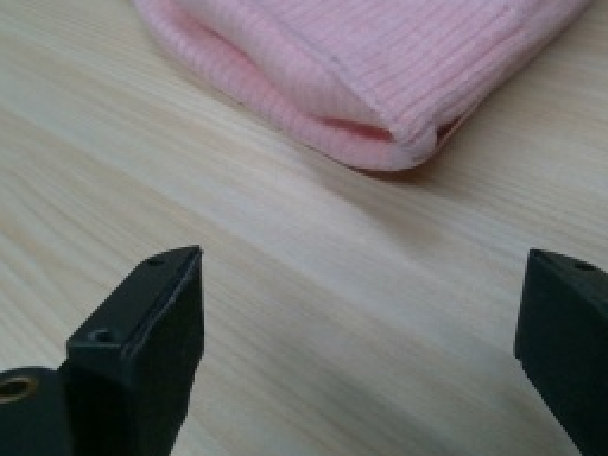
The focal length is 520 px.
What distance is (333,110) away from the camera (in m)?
0.138

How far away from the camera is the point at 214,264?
0.494 ft

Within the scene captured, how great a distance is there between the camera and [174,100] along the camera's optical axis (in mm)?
190

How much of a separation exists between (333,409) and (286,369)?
16mm

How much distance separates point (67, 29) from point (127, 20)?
31 millimetres

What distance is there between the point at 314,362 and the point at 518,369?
0.158 feet

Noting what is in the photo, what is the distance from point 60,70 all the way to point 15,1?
71 mm

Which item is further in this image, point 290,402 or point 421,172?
point 421,172

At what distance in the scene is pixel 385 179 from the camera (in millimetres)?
149

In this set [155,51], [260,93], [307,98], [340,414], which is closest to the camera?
[340,414]

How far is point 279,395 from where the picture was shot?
0.127 metres

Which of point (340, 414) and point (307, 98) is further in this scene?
point (307, 98)

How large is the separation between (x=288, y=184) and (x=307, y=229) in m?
0.018

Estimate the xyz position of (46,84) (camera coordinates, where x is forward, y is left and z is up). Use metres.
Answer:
(0.215, 0.106, 0.059)

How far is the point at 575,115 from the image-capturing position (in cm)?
14.4

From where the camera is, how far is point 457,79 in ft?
0.409

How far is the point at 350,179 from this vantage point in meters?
0.152

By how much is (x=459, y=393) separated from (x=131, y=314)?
3.11 inches

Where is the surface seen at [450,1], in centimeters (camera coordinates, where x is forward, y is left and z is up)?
(13.7, -3.9, 6.0)

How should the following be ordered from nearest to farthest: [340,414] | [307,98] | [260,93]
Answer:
[340,414] < [307,98] < [260,93]

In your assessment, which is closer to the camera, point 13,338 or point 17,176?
point 13,338

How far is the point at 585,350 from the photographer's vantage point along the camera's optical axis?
2.94 inches

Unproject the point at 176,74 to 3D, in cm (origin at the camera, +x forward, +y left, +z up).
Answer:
(19.6, 4.8, 5.8)
